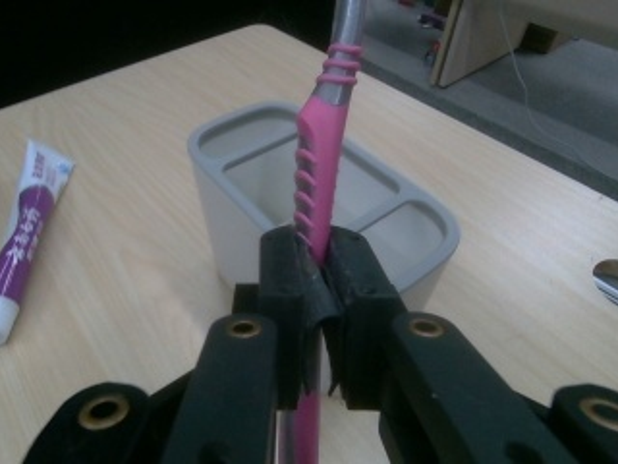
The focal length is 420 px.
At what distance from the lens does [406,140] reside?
17.13 inches

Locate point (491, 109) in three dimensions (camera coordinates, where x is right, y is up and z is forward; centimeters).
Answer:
(69.9, 47.4, 168.7)

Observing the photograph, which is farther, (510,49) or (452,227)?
(510,49)

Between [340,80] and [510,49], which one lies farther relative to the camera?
[510,49]

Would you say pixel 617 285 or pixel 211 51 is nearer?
pixel 617 285

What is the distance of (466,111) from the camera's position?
167.6cm

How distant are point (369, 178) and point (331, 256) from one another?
0.144 metres

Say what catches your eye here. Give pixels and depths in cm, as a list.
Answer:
- holder (248, 207): 19.9 cm

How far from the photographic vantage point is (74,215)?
13.45 inches

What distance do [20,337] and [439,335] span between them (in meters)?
0.296

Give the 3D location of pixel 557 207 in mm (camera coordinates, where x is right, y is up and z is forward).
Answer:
(210, 21, 377)

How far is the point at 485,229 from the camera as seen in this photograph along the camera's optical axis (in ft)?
1.165

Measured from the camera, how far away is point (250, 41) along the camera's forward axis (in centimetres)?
57.0

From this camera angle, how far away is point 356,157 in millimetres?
235

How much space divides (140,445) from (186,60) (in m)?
0.554

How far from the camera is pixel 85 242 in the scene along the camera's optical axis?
0.323 metres

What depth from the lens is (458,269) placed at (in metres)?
0.326

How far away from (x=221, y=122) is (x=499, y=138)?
4.992 feet
